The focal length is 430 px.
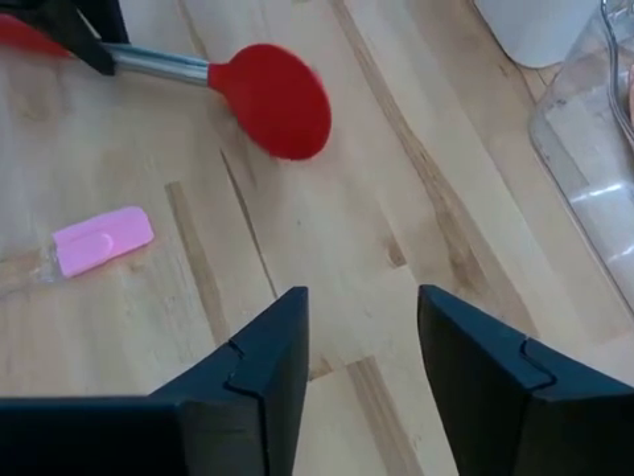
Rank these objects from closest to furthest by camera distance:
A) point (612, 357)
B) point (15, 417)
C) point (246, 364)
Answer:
point (15, 417) → point (246, 364) → point (612, 357)

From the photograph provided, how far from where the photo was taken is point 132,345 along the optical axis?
265mm

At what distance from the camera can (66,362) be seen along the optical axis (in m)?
0.262

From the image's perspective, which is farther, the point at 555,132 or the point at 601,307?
the point at 555,132

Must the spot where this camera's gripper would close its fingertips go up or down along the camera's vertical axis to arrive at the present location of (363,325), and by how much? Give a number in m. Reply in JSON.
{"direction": "down", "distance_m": 0.037}

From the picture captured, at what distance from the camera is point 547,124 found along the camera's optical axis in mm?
308

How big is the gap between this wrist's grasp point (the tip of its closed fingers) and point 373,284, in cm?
16.8

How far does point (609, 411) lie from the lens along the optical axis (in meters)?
0.045

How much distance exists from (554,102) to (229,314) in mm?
278

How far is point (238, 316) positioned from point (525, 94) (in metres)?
0.262

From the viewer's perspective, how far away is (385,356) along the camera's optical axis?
26.3cm

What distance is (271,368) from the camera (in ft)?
0.214

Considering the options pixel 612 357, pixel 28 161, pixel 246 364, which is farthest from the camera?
pixel 28 161

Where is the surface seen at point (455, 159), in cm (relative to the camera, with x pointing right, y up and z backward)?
(9.8, 5.6, -30.1)

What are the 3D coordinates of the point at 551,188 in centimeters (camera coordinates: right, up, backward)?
(16.4, 3.5, -29.4)

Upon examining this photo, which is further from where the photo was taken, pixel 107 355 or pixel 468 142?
pixel 468 142

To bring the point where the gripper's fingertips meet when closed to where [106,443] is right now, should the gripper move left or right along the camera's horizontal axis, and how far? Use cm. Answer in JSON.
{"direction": "left", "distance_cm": 3.1}

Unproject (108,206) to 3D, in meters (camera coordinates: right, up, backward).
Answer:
(-0.138, 0.021, -0.290)

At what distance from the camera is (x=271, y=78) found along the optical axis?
0.895 ft

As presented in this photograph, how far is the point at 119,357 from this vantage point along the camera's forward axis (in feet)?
0.863

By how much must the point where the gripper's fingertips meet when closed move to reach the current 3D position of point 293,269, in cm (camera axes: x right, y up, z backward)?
(-2.9, -0.2, -16.9)

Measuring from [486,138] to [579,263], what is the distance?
10.6 centimetres

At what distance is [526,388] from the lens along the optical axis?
2.35 inches

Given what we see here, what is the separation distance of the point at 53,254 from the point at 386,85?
25.6 cm

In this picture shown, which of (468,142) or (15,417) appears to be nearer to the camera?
(15,417)

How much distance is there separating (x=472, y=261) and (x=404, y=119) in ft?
0.367

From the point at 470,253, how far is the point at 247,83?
18.5cm
